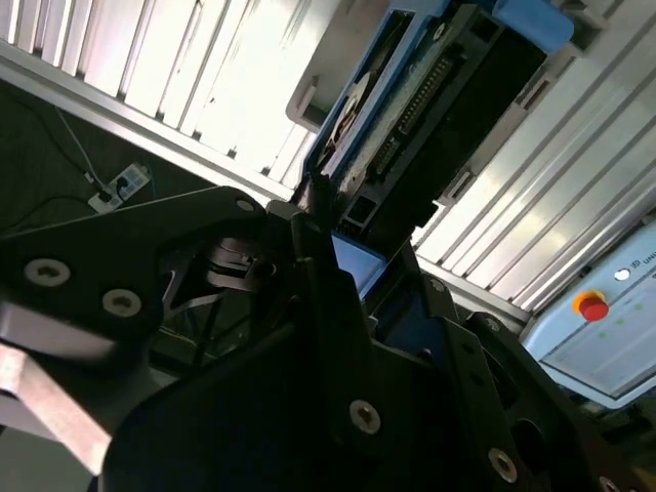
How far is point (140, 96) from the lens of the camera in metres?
0.399

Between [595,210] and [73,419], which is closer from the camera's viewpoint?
[73,419]

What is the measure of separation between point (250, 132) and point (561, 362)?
1.652 feet

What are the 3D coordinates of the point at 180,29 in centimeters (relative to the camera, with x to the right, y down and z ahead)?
(-13.2, -19.6, 36.8)

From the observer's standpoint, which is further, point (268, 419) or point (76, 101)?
point (76, 101)

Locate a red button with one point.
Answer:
[589, 305]

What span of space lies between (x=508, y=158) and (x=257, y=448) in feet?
1.451

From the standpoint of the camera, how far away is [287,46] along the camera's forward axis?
0.376 metres

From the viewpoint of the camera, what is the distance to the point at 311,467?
61mm

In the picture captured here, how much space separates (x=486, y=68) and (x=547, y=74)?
0.327 m

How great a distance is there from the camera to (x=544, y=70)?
37.8 cm

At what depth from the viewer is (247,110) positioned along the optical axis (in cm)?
40.8

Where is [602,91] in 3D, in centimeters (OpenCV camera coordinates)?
(27.2, -15.0, 39.6)

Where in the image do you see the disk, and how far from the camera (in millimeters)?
[431, 114], 105 millimeters

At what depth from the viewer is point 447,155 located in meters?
0.108

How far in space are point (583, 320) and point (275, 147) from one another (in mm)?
431

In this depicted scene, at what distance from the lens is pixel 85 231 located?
0.075 metres

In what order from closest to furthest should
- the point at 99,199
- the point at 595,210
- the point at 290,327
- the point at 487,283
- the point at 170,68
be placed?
the point at 290,327 < the point at 170,68 < the point at 595,210 < the point at 487,283 < the point at 99,199

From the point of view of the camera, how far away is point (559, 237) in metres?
0.483
